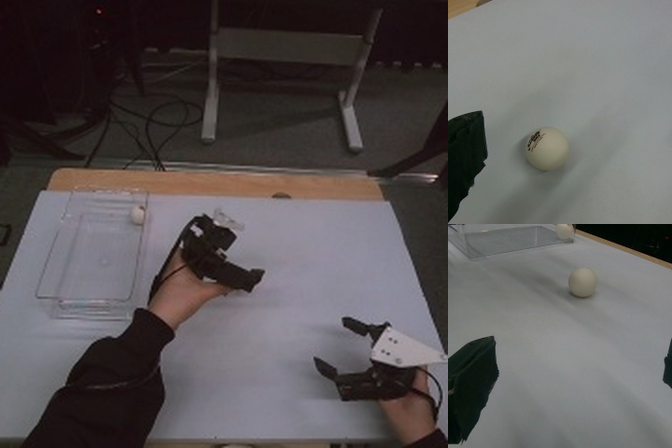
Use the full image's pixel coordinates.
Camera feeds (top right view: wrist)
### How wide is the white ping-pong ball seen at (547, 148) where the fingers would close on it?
roughly 39 mm

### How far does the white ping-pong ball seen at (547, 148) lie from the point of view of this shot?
It's about 173 mm away.

